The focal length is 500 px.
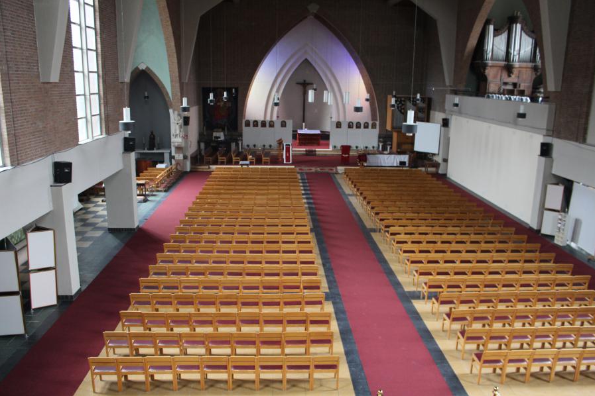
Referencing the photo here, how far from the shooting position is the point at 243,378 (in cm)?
793

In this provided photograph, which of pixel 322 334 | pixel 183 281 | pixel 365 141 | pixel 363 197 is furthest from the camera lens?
pixel 365 141

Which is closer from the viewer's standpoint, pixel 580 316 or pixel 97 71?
pixel 580 316

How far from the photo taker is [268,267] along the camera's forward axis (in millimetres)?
11227

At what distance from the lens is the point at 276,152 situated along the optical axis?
30.2 m

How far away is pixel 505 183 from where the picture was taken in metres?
19.2

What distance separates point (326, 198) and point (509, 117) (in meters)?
7.67

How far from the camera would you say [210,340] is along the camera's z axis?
8274 mm

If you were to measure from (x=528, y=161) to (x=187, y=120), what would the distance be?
15955 mm

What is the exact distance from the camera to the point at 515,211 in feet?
60.2

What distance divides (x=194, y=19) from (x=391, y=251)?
1671 centimetres

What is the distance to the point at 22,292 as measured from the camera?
37.6ft

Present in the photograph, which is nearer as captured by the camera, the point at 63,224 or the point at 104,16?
the point at 63,224

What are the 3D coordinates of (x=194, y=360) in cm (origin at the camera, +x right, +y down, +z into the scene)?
(-153, 241, 736)

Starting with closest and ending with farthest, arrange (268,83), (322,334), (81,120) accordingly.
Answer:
1. (322,334)
2. (81,120)
3. (268,83)

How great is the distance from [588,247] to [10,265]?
1504 centimetres

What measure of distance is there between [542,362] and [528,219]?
34.2ft

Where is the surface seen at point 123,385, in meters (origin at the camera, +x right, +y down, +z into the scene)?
(-2.72, 2.92, 7.74)

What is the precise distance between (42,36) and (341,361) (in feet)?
28.0

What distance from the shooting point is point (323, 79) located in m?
36.4

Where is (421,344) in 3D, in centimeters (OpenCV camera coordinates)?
(230, 271, 919)

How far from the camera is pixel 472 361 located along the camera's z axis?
8.17 metres

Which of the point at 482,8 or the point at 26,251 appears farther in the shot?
the point at 482,8
